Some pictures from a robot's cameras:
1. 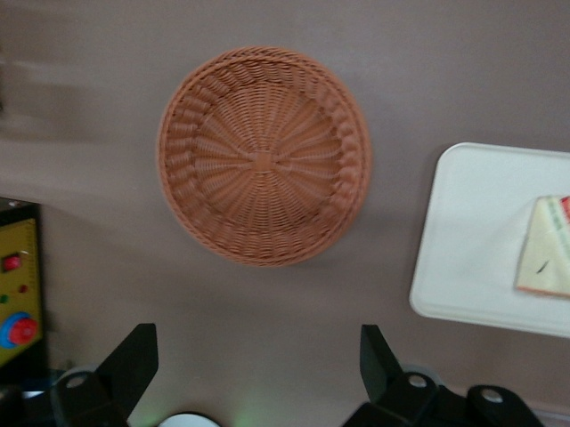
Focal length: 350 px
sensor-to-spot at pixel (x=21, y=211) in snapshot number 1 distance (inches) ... 21.5
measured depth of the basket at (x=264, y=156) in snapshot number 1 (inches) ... 19.8
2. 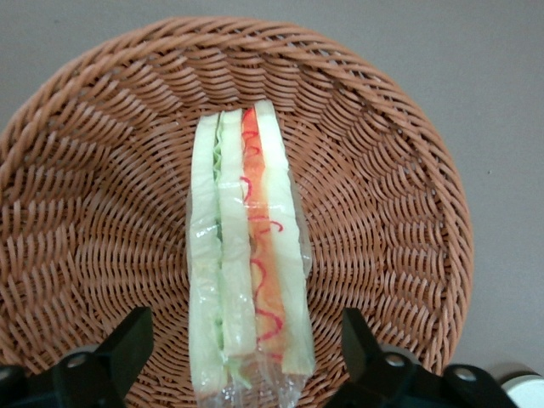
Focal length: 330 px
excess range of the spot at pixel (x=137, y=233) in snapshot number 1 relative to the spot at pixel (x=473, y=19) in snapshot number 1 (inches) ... 5.2
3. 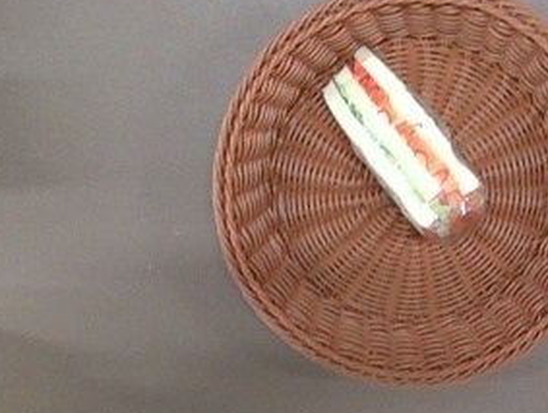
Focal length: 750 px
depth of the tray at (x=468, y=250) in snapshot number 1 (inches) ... 20.1
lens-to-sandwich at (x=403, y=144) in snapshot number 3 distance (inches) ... 19.2
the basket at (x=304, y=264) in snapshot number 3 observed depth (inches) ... 23.5
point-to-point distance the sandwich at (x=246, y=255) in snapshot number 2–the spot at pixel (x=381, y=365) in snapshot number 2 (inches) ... 2.5
